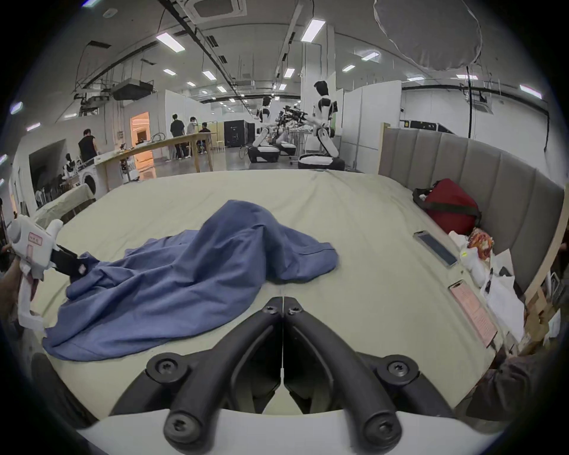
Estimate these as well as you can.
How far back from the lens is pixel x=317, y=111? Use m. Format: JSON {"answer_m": 2.03}
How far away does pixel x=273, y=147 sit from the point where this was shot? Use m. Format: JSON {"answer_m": 3.52}
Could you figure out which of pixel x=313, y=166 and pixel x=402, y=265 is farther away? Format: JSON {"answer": "pixel x=313, y=166"}
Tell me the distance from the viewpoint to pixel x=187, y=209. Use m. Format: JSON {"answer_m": 0.48}
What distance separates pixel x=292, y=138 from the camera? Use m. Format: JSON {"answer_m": 4.57}
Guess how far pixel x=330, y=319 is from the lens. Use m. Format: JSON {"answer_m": 0.20}
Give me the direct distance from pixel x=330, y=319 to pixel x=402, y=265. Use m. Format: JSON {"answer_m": 0.20}
